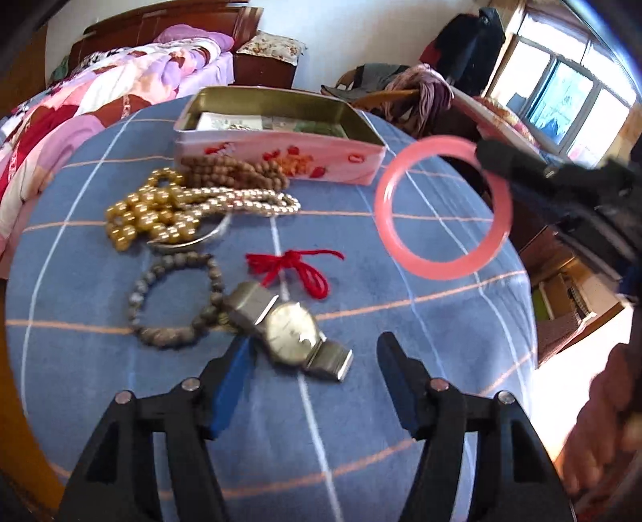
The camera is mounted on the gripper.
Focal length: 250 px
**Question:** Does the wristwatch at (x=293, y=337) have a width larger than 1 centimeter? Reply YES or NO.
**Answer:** YES

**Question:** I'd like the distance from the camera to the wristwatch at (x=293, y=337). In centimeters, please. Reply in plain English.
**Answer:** 11.4 centimeters, roughly.

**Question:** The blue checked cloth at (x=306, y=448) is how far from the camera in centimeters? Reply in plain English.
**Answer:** I'd say 9.6 centimeters.

